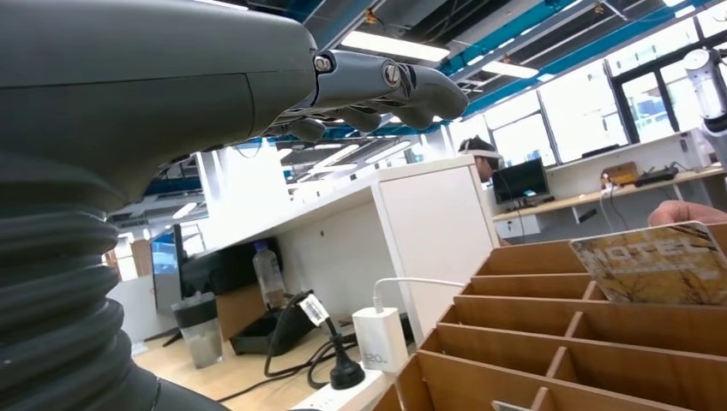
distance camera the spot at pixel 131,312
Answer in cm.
Close to 138.9 centimetres.

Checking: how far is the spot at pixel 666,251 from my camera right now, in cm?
15.8 centimetres, roughly.

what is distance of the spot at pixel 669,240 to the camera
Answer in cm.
15.4 centimetres, roughly.

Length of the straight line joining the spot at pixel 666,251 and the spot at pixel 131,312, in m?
Just about 1.641 metres.

